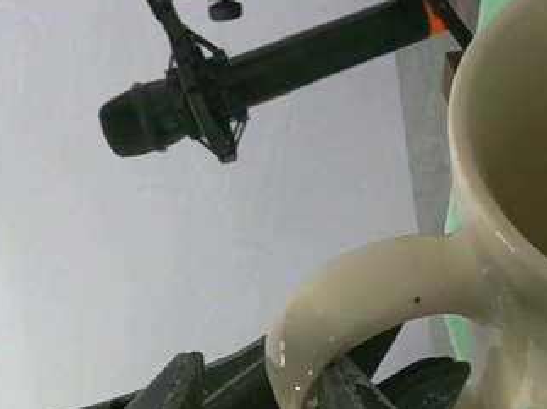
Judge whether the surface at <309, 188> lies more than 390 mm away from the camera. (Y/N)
Y
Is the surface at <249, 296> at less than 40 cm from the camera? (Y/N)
N
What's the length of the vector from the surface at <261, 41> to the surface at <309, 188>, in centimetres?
Approximately 15 cm.
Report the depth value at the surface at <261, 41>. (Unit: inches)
It's roughly 29 in from the lens.
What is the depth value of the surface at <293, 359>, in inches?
Depth: 6 in.
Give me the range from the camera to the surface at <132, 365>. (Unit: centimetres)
About 73 cm from the camera.
